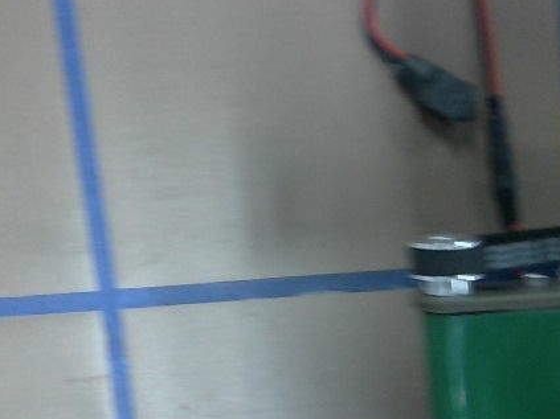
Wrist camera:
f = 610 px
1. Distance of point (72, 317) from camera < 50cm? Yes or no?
yes
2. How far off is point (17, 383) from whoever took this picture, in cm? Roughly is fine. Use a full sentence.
From the viewpoint of this photo, point (17, 383) is 31cm away.
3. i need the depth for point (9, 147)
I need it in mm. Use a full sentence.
The range from the camera to point (9, 147) is 302mm.
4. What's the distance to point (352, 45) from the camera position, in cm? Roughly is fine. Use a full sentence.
The depth of point (352, 45) is 29cm.
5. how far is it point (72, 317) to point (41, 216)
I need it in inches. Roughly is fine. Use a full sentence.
Point (72, 317) and point (41, 216) sit about 2in from each other.
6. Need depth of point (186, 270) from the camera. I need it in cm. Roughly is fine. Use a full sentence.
The camera is separated from point (186, 270) by 30cm.
